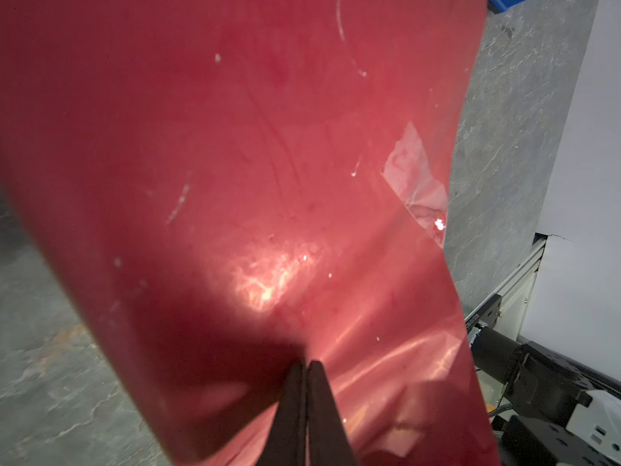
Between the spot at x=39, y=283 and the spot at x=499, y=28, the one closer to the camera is the spot at x=39, y=283.
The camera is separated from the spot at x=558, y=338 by sixty-four centimetres.
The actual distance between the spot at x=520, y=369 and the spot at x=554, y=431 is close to nineteen centimetres.
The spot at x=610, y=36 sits forty centimetres from the camera.
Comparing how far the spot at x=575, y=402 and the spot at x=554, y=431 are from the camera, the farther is the spot at x=575, y=402.
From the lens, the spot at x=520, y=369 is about thirty-seven centimetres away.
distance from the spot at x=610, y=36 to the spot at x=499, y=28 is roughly thirty-two centimetres
